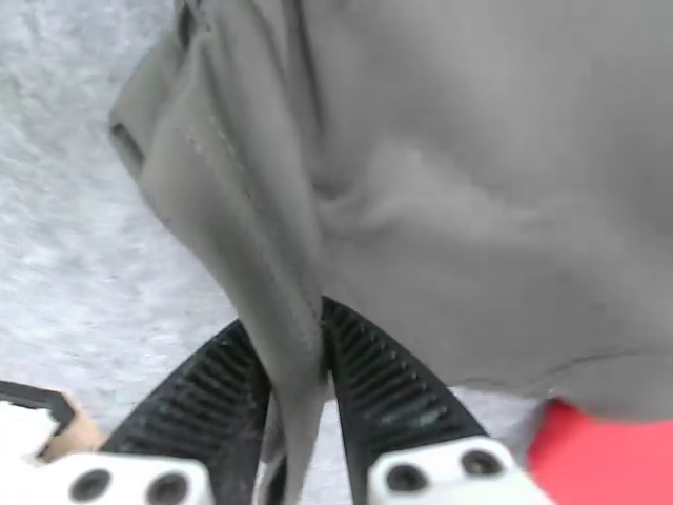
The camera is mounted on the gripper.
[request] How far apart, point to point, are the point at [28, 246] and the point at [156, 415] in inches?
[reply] 4.1
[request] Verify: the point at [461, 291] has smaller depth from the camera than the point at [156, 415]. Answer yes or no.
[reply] no
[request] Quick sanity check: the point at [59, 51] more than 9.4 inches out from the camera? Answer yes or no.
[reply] no
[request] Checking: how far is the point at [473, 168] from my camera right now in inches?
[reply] 5.2
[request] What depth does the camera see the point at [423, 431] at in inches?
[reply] 3.4
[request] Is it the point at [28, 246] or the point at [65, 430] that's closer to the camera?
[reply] point at [28, 246]
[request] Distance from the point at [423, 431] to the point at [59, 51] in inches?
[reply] 5.2
